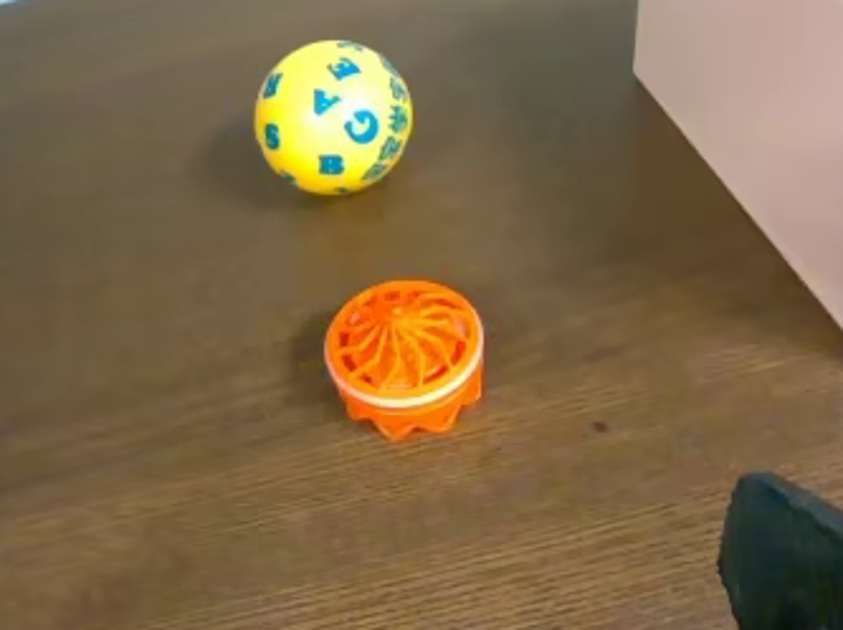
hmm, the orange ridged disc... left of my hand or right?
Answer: right
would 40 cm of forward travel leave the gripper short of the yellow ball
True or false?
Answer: false
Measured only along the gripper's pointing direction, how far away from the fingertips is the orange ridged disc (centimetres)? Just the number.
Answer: 14.6
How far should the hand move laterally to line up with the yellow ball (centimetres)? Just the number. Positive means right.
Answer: -0.4
